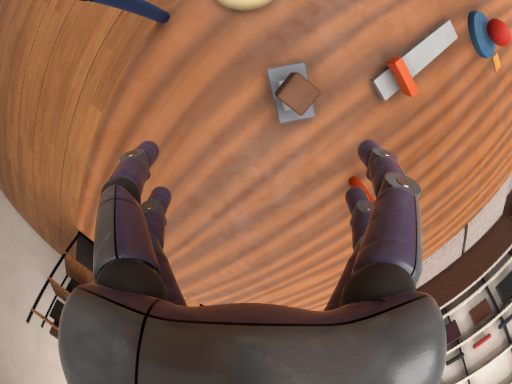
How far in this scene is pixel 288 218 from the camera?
0.341m

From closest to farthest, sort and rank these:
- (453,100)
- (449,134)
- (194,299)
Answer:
(453,100) → (449,134) → (194,299)

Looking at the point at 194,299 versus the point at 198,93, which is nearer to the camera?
the point at 198,93

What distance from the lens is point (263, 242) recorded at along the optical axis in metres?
0.377

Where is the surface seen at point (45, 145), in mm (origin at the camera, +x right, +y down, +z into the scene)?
(-1897, -419, 1005)

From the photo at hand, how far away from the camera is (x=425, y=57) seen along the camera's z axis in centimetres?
16.1

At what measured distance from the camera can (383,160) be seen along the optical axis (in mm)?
99

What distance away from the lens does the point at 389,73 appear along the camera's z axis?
187 millimetres

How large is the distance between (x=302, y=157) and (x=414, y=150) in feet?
0.682

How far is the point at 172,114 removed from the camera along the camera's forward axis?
0.791 feet

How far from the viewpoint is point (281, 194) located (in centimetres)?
31.3

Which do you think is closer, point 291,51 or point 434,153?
point 291,51

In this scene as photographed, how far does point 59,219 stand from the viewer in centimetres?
152.1

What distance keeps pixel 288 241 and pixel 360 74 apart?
315mm

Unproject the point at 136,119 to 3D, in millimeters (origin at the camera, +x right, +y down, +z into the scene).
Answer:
(-177, -108, 242)

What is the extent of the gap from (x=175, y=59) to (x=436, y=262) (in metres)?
1.624

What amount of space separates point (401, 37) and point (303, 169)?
0.853 ft

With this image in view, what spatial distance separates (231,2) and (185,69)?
10.4cm

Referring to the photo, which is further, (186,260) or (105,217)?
(186,260)

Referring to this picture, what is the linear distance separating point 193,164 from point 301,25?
0.804 feet

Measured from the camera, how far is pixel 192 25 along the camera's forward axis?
17.4 centimetres

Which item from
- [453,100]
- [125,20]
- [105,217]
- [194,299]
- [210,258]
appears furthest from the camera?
[125,20]

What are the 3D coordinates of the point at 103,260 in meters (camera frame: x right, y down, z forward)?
(-0.043, 0.019, 0.042)
